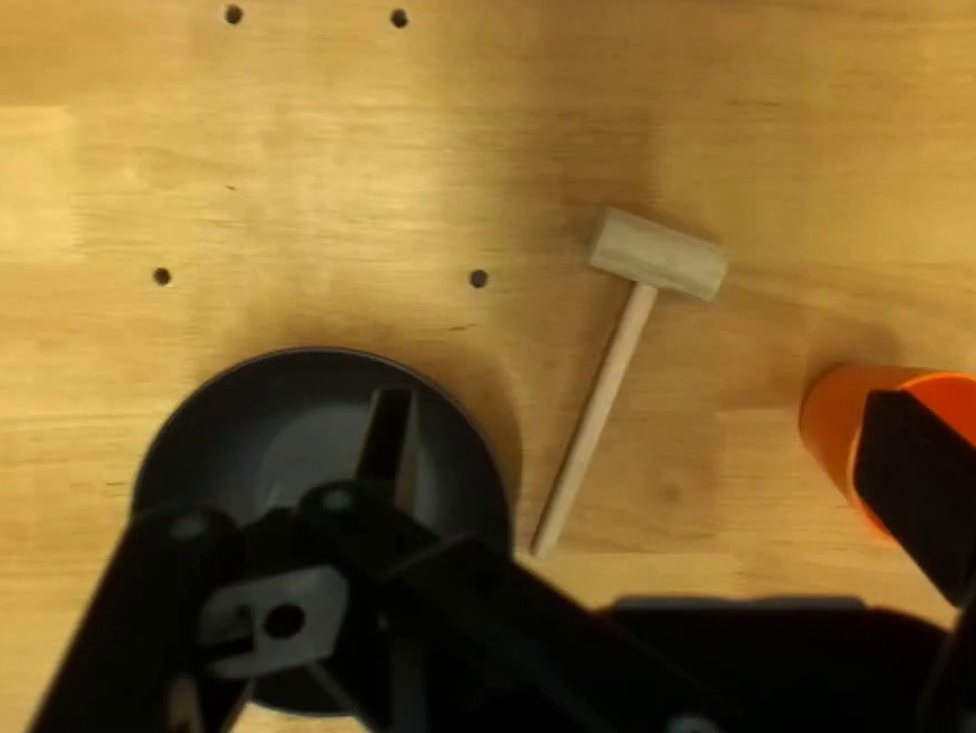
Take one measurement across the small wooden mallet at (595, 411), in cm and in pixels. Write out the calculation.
True size ~ 17.8 cm
Edges: (537, 555), (671, 229)
Size in pixels = sqrt((671 - 537)**2 + (555 - 229)**2) = 352 px
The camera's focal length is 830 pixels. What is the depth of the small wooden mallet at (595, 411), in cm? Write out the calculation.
Depth = focal length * true size / size in pixels = 830 * 17.8 / 352 = 42.0 cm
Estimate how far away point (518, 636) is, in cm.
8.2
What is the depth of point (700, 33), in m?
0.40
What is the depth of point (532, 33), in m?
0.40
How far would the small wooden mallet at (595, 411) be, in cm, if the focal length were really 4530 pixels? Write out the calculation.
Depth = focal length * true size / size in pixels = 4530 * 17.8 / 352 = 229.1 cm
